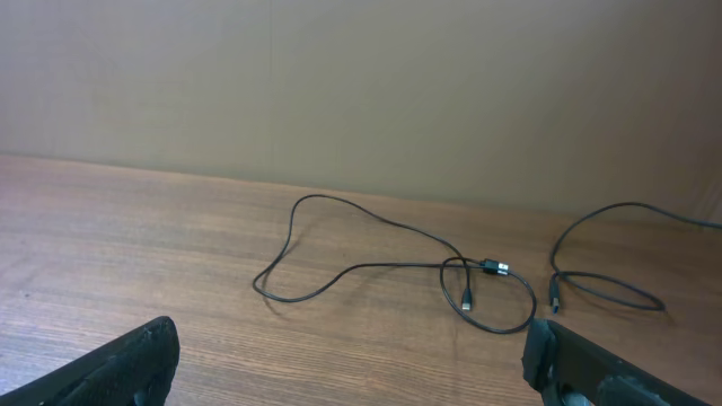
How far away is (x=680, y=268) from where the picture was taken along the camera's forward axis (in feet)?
1.595

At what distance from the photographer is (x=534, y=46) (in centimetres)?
53.4

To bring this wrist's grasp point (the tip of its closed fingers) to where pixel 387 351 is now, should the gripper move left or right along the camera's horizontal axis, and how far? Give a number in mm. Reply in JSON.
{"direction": "right", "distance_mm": 27}

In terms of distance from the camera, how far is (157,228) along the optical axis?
19.34 inches

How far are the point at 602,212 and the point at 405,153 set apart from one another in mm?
356

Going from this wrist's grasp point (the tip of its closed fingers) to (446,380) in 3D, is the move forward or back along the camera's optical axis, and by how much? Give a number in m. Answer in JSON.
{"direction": "forward", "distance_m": 0.210}

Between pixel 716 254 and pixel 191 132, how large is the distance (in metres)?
0.853

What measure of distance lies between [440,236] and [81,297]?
429mm

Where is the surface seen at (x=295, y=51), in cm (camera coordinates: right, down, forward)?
(-9.8, -23.8, 57.6)

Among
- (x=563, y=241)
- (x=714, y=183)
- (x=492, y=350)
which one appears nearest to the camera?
(x=492, y=350)

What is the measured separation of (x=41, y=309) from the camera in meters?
0.346

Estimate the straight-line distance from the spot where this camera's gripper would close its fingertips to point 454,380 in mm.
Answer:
253

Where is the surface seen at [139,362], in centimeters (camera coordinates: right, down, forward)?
(-4.6, 3.4, 7.7)

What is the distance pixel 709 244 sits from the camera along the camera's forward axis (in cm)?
55.5

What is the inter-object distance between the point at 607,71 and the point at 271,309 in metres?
0.572

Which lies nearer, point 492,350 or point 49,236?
point 492,350

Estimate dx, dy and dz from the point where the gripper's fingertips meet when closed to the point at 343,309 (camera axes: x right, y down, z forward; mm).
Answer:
(-14, 75, 280)

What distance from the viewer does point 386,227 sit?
1.763ft

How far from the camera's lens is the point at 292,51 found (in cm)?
57.6

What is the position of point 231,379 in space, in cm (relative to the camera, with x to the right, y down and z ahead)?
(-10.1, 14.3, 29.2)

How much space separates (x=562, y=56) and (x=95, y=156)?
2.715 ft

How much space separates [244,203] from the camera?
0.575 meters

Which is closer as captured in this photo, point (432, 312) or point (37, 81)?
point (432, 312)

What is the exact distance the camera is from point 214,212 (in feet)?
1.777

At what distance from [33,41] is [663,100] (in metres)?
1.016

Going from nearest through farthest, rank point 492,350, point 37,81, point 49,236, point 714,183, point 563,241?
point 492,350 < point 49,236 < point 563,241 < point 714,183 < point 37,81
